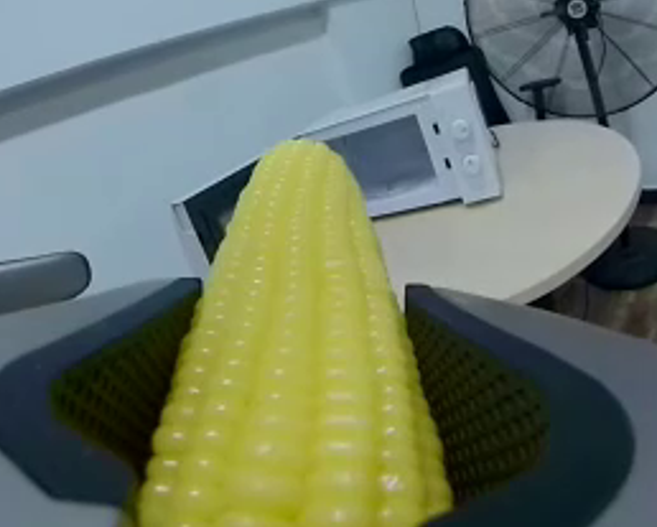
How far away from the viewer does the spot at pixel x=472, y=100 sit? 67 centimeters.
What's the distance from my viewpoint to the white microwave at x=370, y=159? 88 centimeters.
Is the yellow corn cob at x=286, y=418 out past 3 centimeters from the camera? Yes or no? Yes.
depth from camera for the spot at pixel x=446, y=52 174 centimeters.
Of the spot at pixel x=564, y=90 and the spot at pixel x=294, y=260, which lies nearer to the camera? The spot at pixel x=294, y=260.
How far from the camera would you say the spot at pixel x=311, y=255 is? 9 centimeters.
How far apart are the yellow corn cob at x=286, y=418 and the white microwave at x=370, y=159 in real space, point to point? 86 centimeters.
